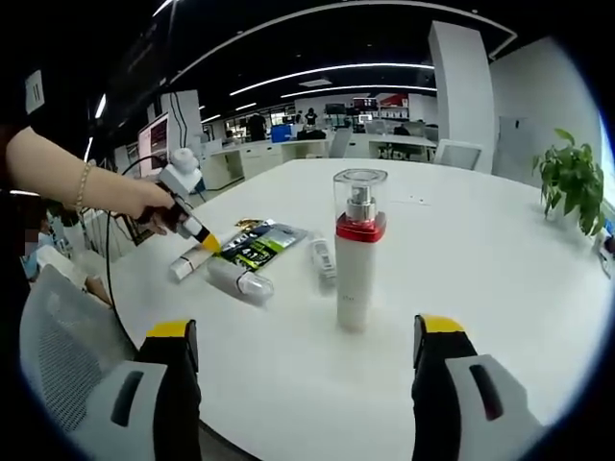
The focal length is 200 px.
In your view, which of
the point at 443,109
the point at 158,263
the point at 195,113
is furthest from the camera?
the point at 195,113

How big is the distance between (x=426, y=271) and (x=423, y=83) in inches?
263.47

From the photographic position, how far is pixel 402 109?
15.671 ft

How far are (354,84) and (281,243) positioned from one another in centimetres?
622.2

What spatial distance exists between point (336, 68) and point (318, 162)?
4.563m

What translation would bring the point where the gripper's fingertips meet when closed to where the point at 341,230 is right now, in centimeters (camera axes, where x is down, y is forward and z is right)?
(-5.6, 3.3, 1.8)

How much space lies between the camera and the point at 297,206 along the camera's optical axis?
0.549m

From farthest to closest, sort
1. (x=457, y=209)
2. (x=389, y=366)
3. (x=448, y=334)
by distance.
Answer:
(x=457, y=209) > (x=389, y=366) > (x=448, y=334)

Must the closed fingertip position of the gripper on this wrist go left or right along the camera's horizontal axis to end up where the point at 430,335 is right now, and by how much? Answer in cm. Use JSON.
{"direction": "right", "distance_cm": 4.9}

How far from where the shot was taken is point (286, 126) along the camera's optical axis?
2.753 metres

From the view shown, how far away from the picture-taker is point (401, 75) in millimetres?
4029

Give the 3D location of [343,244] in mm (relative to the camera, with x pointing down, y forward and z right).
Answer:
(11, 164, 32)

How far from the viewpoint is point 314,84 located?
471.6 cm

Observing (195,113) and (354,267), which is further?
(195,113)

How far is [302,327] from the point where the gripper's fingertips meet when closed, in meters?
0.114

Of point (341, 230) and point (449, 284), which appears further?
point (449, 284)

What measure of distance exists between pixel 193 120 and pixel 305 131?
10.545 feet

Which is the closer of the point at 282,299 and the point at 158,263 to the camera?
the point at 282,299

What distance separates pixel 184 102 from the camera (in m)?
3.521

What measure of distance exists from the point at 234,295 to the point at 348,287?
180 mm

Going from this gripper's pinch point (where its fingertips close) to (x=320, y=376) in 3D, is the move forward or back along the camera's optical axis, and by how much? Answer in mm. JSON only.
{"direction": "forward", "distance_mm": 37}

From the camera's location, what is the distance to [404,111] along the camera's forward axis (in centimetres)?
479.7

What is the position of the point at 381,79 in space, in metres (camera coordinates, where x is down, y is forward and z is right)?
(-4.413, 4.343, 2.233)

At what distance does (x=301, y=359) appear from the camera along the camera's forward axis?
0.607 feet

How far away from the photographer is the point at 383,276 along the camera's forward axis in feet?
0.919

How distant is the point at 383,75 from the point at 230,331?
6574mm

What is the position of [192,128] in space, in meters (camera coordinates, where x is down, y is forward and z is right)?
(-2.481, 3.880, -2.696)
